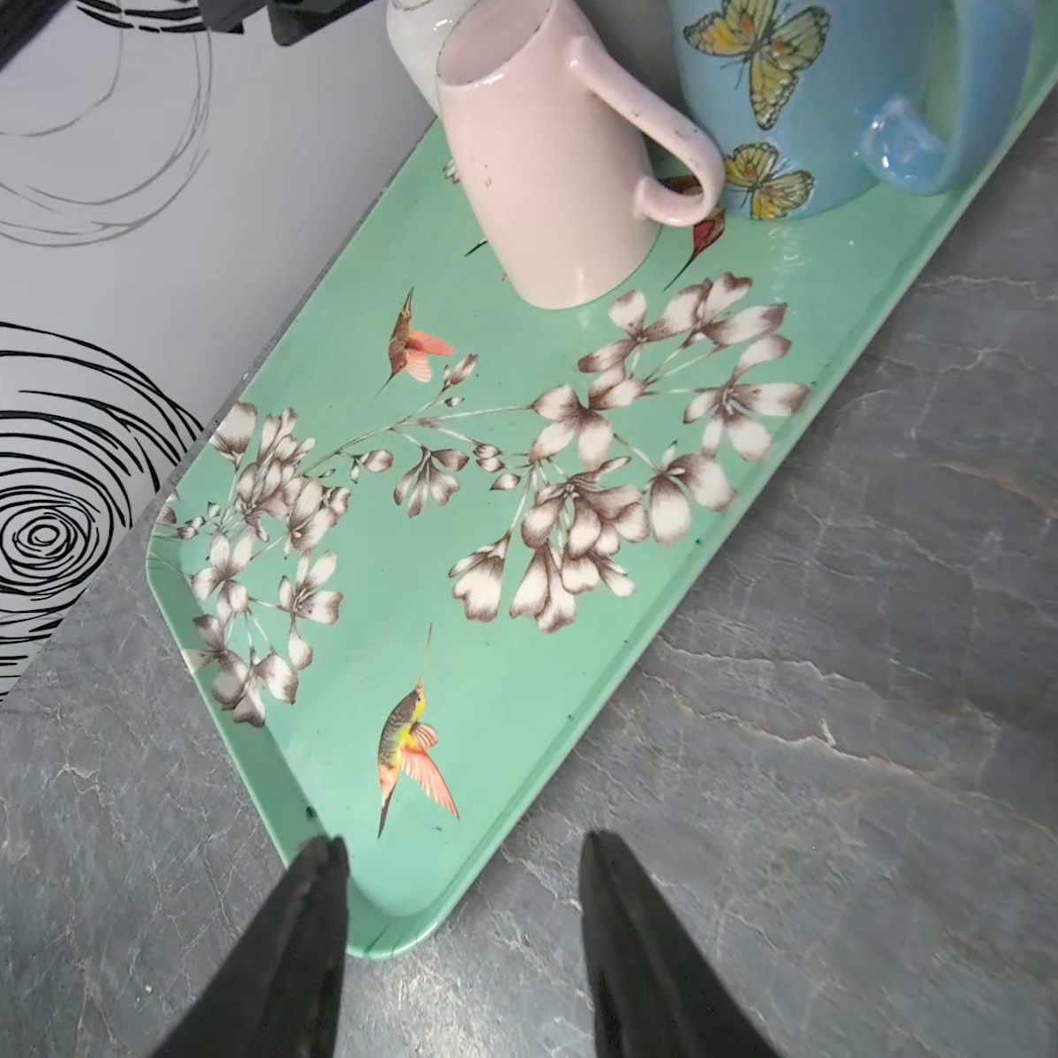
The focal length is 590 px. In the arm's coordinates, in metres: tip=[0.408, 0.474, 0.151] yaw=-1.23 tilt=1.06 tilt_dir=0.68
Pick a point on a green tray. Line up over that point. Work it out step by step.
Green tray: at (518, 685)
Going straight down, the gripper lands at: (657, 864)
Error right in the picture ~ -0.045 m
Error up in the picture ~ 0.059 m
Picture right, in the arm's axes = (cos(yaw), sin(yaw)) = (cos(-1.23), sin(-1.23)) = (0.334, -0.942)
Picture up, in the arm's axes = (-sin(yaw), cos(yaw)) = (0.942, 0.334)
Move = error right * picture right + error up * picture up = -0.045 * (0.334, -0.942) + 0.059 * (0.942, 0.334) = (0.041, 0.062) m
Goal = tip + move = (0.408, 0.474) + (0.041, 0.062) = (0.449, 0.536) m
Distance to move = sqrt(0.041**2 + 0.062**2) = 0.074 m
Lined up before the move (within 0.02 m)? 0.074 >= 0.02, so no
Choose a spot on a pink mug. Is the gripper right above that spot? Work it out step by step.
Pink mug: at (542, 108)
Going straight down, the gripper lands at: (657, 864)
Error right in the picture ~ 0.020 m (measured in the arm's xy plane; from this camera angle, the point appears left of the landing spot)
Error up in the picture ~ 0.233 m
Picture right, in the arm's axes = (cos(yaw), sin(yaw)) = (cos(-1.23), sin(-1.23)) = (0.334, -0.942)
Picture up, in the arm's axes = (-sin(yaw), cos(yaw)) = (0.942, 0.334)
Move = error right * picture right + error up * picture up = 0.020 * (0.334, -0.942) + 0.233 * (0.942, 0.334) = (0.226, 0.059) m
Goal = tip + move = (0.408, 0.474) + (0.226, 0.059) = (0.634, 0.533) m
Distance to move = sqrt(0.226**2 + 0.059**2) = 0.234 m
Lined up (within 0.02 m)? 0.234 >= 0.02, so no
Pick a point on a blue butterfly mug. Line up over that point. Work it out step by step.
Blue butterfly mug: at (800, 78)
Going straight down, the gripper lands at: (657, 864)
Error right in the picture ~ 0.101 m
Error up in the picture ~ 0.217 m
Picture right, in the arm's axes = (cos(yaw), sin(yaw)) = (cos(-1.23), sin(-1.23)) = (0.334, -0.942)
Picture up, in the arm's axes = (-sin(yaw), cos(yaw)) = (0.942, 0.334)
Move = error right * picture right + error up * picture up = 0.101 * (0.334, -0.942) + 0.217 * (0.942, 0.334) = (0.238, -0.023) m
Goal = tip + move = (0.408, 0.474) + (0.238, -0.023) = (0.646, 0.451) m
Distance to move = sqrt(0.238**2 + (-0.023)**2) = 0.239 m
Lined up before the move (within 0.02 m)? 0.239 >= 0.02, so no
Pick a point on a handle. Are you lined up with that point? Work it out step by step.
Handle: at (912, 160)
Going straight down, the gripper lands at: (657, 864)
Error right in the picture ~ 0.130 m
Error up in the picture ~ 0.203 m
Picture right, in the arm's axes = (cos(yaw), sin(yaw)) = (cos(-1.23), sin(-1.23)) = (0.334, -0.942)
Picture up, in the arm's axes = (-sin(yaw), cos(yaw)) = (0.942, 0.334)
Move = error right * picture right + error up * picture up = 0.130 * (0.334, -0.942) + 0.203 * (0.942, 0.334) = (0.235, -0.055) m
Goal = tip + move = (0.408, 0.474) + (0.235, -0.055) = (0.643, 0.419) m
Distance to move = sqrt(0.235**2 + (-0.055)**2) = 0.241 m
Lined up (within 0.02 m)? 0.241 >= 0.02, so no
